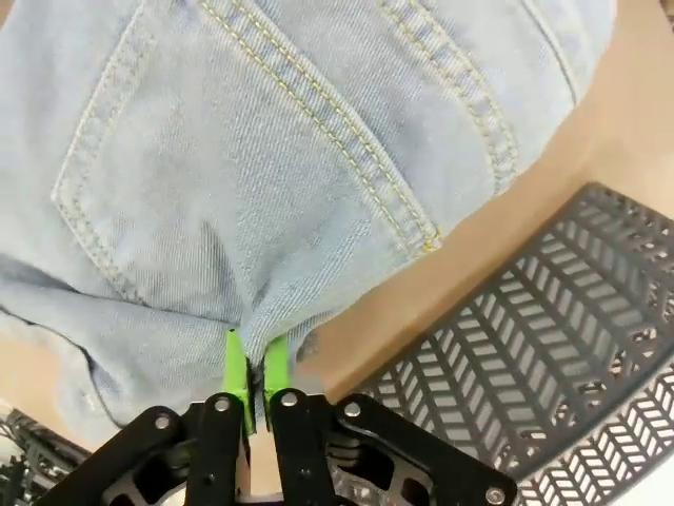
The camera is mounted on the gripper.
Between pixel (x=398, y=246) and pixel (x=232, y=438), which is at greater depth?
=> Pixel (x=398, y=246).
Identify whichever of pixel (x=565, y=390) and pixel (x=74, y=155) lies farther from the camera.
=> Pixel (x=565, y=390).
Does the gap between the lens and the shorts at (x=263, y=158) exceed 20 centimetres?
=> No.
